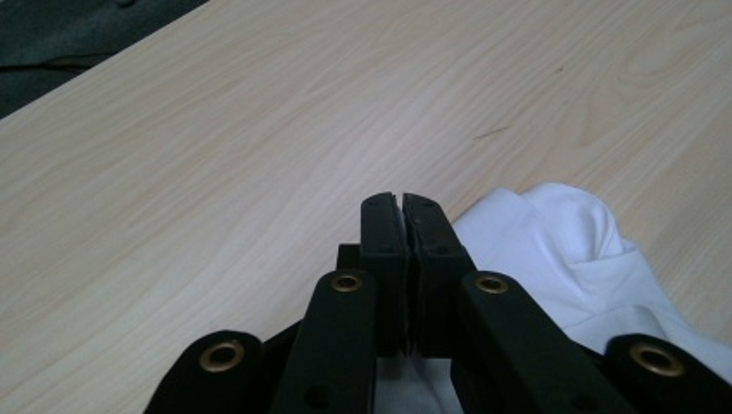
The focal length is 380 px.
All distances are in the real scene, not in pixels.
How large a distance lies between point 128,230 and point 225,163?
0.086 m

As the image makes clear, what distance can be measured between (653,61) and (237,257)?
373 millimetres

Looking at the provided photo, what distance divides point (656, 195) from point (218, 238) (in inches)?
12.39

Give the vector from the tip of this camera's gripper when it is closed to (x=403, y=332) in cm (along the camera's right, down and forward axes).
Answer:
(-0.1, 2.2, -2.7)

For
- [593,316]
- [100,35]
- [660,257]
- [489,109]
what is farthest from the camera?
[100,35]

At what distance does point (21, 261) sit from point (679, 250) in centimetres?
46.3

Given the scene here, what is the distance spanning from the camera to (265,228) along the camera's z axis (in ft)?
0.893

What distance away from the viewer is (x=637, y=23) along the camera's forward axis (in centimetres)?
33.3

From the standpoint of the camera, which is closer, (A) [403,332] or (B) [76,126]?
(A) [403,332]

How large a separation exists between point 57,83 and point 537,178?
1544 mm

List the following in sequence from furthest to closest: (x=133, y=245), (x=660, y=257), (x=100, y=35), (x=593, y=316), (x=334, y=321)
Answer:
(x=100, y=35) > (x=133, y=245) > (x=660, y=257) > (x=593, y=316) > (x=334, y=321)

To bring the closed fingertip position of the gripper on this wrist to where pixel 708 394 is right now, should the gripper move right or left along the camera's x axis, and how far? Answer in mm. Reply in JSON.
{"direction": "right", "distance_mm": 36}

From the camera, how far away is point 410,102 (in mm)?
311

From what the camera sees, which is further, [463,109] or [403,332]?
[463,109]

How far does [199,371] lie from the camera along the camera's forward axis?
0.056 m

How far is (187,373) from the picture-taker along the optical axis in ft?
0.184

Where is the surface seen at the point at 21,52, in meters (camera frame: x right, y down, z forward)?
(-1.201, -0.540, 1.301)

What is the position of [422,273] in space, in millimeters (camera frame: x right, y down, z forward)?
(12, 14, 80)

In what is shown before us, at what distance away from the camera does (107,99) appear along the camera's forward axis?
13.24 inches

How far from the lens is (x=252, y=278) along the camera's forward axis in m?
0.257

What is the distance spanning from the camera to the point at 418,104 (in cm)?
31.0

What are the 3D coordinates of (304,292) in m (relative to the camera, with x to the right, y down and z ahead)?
(-0.041, 0.057, 0.251)

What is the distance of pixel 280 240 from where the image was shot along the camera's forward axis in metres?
0.268

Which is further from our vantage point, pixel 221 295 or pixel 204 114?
pixel 204 114

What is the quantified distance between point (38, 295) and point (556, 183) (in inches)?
14.71

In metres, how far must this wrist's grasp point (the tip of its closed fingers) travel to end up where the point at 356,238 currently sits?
0.152

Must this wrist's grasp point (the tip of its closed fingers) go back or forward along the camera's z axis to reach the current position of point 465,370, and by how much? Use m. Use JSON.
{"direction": "back", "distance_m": 0.039}
